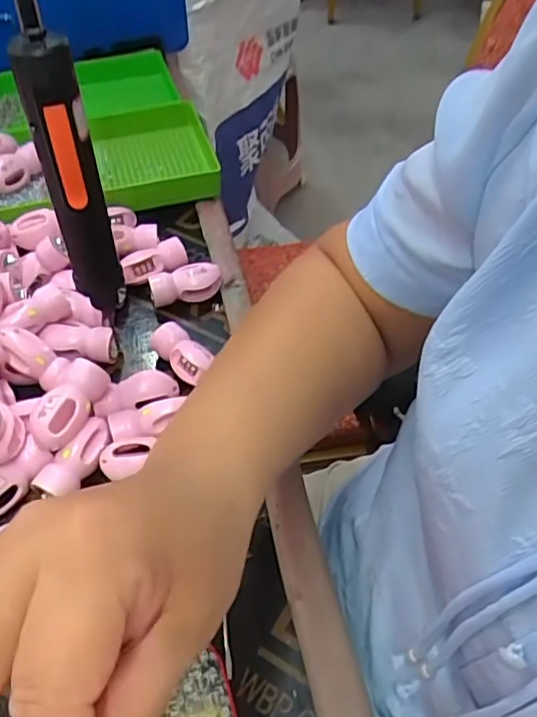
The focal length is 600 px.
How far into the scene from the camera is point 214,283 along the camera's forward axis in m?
0.55

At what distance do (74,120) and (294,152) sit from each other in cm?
158.0

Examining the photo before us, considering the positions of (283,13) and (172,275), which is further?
(283,13)

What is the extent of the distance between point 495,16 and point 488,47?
0.04 metres

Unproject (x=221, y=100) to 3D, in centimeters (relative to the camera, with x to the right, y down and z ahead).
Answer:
(-8.0, -43.6, 102.0)

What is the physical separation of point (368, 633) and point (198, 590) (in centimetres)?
23.2

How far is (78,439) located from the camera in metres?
0.42

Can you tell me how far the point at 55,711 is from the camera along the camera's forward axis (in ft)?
0.50

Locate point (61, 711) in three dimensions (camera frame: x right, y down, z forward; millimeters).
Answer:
(-53, 91, 152)

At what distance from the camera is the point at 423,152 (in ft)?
1.13

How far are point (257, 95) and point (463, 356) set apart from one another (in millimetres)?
990

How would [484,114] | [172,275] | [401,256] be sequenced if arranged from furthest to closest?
1. [172,275]
2. [401,256]
3. [484,114]

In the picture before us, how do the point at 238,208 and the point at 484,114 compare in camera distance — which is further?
the point at 238,208

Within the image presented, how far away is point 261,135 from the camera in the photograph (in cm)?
115.1

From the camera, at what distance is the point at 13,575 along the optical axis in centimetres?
17.1

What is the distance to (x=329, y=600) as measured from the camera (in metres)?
0.38

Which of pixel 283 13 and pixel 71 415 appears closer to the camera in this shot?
pixel 71 415

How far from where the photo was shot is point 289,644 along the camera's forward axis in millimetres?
369

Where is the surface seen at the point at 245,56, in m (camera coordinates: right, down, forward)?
(-0.040, -0.523, 1.045)

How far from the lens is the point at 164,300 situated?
1.790 feet

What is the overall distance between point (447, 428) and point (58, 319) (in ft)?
1.16

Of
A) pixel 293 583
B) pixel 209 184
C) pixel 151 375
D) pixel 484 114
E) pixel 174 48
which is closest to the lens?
pixel 484 114

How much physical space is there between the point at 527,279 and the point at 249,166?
963mm
